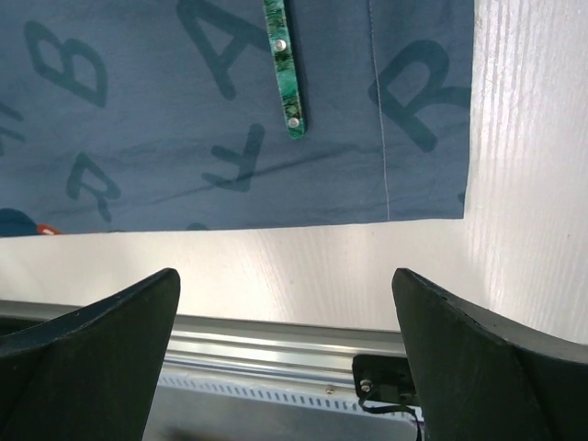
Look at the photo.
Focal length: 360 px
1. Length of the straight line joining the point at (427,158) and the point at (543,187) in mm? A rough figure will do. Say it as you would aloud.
Seventy-four millimetres.
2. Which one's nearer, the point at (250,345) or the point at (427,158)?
The point at (427,158).
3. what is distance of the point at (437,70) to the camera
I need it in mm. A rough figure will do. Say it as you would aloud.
One hundred ninety-five millimetres.
